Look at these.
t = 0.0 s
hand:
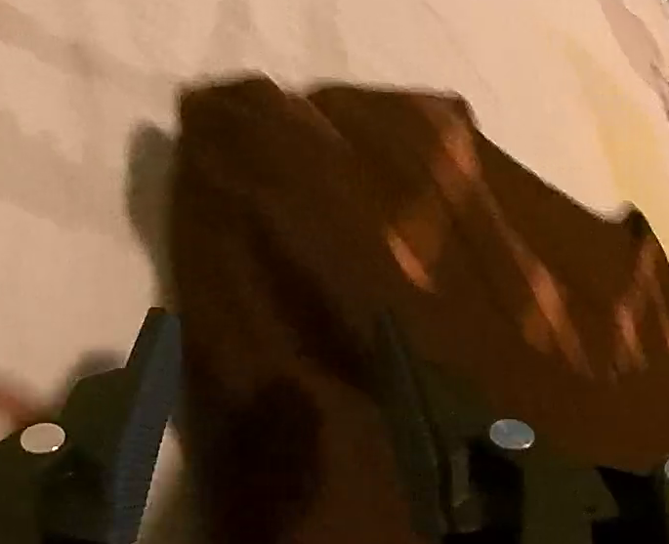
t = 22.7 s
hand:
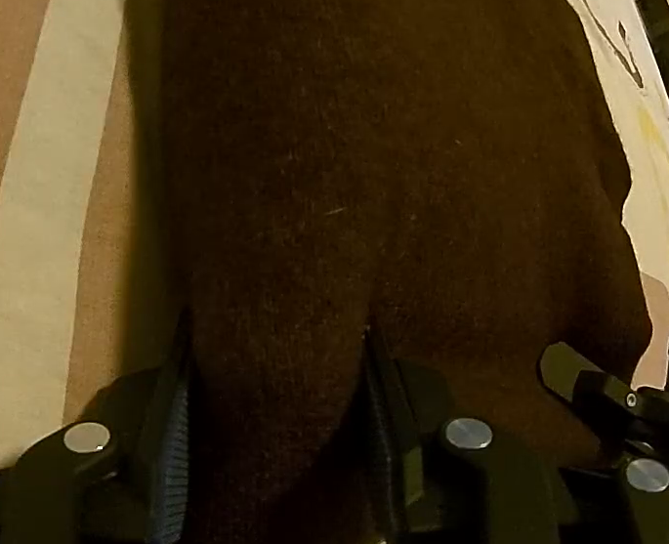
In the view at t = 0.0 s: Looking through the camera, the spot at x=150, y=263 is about 14.5 cm away.
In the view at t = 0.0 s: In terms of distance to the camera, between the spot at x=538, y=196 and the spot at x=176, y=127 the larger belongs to the spot at x=538, y=196.
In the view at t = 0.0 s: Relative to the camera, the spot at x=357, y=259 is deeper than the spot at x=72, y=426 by 8.9 cm.
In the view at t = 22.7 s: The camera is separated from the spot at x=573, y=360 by 19.0 cm.
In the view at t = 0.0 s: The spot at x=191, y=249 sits 15.0 cm from the camera.
